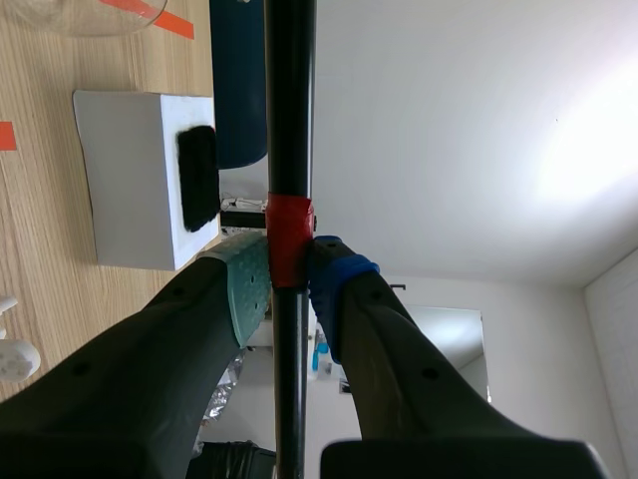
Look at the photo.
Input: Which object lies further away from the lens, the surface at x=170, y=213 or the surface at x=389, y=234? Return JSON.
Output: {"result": "surface at x=389, y=234"}
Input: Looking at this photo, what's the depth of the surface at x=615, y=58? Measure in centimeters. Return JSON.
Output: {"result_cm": 143}
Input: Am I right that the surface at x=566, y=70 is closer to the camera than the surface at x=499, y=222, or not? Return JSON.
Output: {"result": true}
